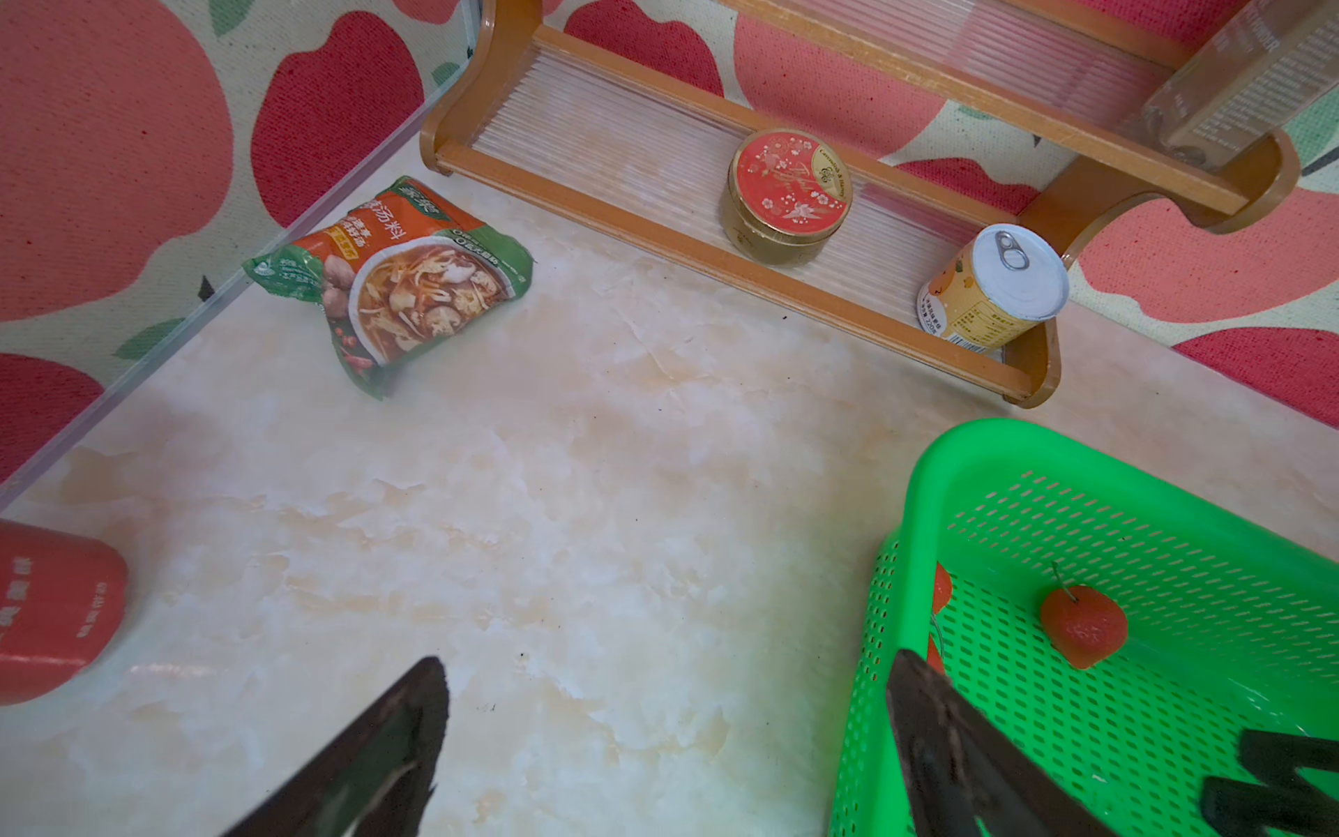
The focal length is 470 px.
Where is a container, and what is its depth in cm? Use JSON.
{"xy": [788, 178], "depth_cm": 36.3}
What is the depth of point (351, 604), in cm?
24.2
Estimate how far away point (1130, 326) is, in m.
0.465
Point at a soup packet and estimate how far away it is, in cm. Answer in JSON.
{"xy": [411, 266], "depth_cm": 30.5}
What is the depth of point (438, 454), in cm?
28.0
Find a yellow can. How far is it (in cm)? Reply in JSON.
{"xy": [1001, 289], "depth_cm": 32.9}
